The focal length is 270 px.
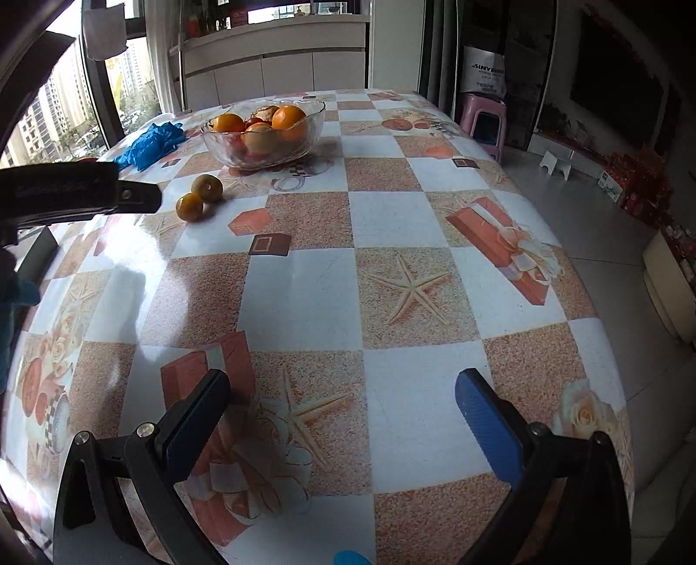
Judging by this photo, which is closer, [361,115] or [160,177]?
[160,177]

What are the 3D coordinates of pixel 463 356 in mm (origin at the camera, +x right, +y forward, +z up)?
(59, 118, -29)

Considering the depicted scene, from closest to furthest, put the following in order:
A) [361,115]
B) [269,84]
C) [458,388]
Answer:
[458,388]
[361,115]
[269,84]

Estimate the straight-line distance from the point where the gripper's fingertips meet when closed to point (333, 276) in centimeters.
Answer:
5.2

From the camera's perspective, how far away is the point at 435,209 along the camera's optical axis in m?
0.18

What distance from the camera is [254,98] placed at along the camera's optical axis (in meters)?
1.17

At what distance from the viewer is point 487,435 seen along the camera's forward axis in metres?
0.07

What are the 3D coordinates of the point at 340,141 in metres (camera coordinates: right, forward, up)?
(-0.001, 0.264, 0.174)

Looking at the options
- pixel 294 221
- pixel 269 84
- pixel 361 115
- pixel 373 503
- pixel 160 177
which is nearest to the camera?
pixel 373 503

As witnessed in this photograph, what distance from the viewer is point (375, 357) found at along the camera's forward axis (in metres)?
0.12

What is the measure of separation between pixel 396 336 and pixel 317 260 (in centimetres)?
6.5

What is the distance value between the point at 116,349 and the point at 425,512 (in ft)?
0.60

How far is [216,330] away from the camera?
0.13m

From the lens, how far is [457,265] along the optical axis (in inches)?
5.95

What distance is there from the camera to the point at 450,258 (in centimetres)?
15.5

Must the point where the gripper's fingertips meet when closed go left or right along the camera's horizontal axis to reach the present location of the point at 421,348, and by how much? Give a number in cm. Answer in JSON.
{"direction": "right", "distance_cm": 3.7}

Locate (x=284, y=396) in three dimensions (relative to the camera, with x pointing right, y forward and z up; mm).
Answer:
(-25, 110, -43)

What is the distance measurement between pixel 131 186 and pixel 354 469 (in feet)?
0.58

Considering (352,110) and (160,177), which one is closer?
(160,177)

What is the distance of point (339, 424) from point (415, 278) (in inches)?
3.46

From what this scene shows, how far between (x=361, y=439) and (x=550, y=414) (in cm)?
9.6

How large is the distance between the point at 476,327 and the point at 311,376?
0.09 metres

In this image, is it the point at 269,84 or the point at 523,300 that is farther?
the point at 269,84

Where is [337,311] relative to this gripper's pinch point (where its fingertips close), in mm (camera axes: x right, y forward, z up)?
(-3, 6, 29)

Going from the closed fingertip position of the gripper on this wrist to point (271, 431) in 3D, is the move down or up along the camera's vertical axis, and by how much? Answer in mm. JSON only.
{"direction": "down", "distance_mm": 21}

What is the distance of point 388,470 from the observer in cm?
9.0

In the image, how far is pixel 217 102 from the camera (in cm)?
114.9
